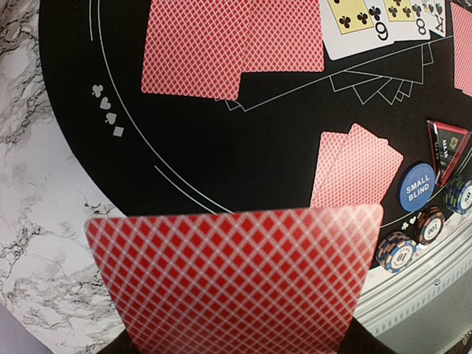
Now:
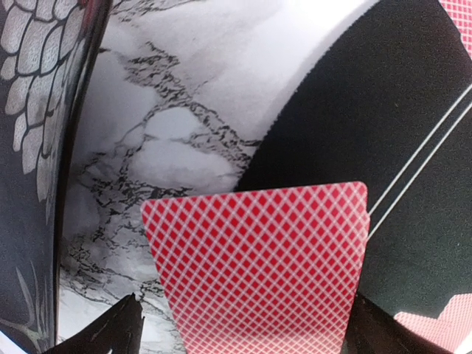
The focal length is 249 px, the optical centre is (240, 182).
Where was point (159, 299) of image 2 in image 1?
[28, 23]
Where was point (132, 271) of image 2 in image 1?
[17, 14]
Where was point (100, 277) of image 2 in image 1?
[3, 32]
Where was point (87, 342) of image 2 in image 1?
on the gripper
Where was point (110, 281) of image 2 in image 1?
[7, 31]
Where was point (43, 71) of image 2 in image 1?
out of view
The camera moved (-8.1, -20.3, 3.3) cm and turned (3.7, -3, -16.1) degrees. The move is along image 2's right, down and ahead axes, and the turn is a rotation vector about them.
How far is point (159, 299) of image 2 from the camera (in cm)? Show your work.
Same point in image 1: (28, 23)
Lens distortion: too large to triangulate
Estimated depth: about 9.7 cm
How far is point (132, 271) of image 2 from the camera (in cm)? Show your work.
Same point in image 1: (17, 14)
Lens distortion: too large to triangulate
Estimated depth: about 9.3 cm
